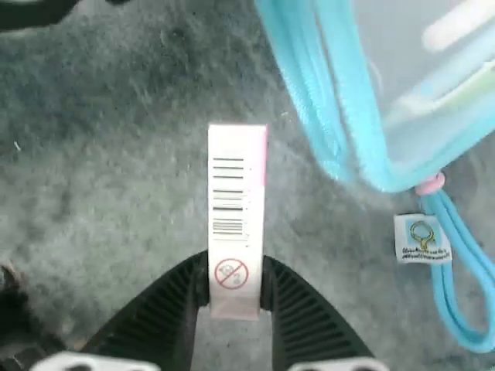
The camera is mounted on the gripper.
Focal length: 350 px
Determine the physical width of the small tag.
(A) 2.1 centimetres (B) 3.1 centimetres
(B) 3.1 centimetres
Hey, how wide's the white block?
1.7 centimetres
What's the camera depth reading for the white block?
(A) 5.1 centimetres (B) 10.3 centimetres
(B) 10.3 centimetres
